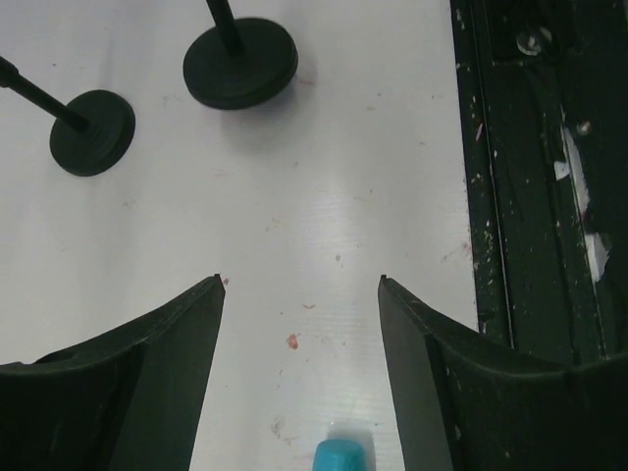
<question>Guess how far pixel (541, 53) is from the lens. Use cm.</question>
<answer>35.8cm</answer>
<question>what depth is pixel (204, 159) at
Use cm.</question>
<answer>41.9cm</answer>
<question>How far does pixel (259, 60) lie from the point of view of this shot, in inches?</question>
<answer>13.4in</answer>
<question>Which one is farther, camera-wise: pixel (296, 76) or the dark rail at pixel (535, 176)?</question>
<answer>pixel (296, 76)</answer>
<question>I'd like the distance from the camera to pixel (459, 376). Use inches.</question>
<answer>2.7in</answer>
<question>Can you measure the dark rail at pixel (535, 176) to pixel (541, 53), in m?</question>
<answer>0.123m</answer>
